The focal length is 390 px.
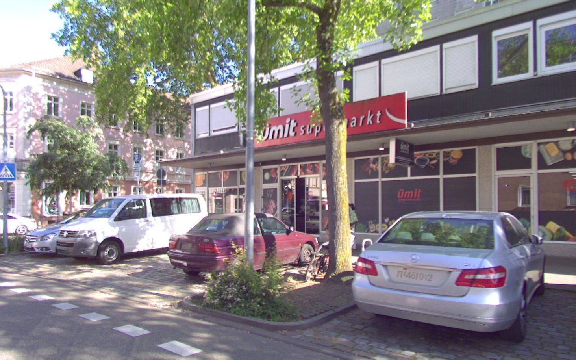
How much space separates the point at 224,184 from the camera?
750 inches

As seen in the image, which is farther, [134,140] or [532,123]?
[134,140]

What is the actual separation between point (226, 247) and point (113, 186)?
11.3 metres

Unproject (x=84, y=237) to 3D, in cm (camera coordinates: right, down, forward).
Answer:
(-540, 148, 1006)

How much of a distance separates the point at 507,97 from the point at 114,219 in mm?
11779

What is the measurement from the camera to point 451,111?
12.8 meters

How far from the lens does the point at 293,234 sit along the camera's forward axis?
31.4 ft

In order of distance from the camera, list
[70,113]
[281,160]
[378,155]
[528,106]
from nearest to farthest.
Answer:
[528,106]
[378,155]
[281,160]
[70,113]

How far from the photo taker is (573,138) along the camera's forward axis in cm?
1096

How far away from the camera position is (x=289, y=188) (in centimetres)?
1941

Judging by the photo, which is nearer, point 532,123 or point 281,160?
point 532,123

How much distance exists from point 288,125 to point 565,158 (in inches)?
316

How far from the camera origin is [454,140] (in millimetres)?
12741

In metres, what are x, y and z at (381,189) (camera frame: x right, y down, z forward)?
(3.28, 0.35, 14.11)

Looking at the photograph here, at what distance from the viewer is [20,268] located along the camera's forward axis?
32.7 ft

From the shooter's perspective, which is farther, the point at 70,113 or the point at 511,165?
the point at 70,113

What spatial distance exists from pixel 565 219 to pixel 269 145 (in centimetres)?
914

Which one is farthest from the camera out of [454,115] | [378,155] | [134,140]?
[134,140]

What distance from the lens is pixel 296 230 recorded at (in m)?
9.72

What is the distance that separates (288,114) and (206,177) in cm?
738

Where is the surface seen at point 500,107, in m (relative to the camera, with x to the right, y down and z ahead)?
(6.17, -2.05, 12.00)

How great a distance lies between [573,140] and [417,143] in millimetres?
4076

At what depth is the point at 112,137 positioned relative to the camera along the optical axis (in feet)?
116
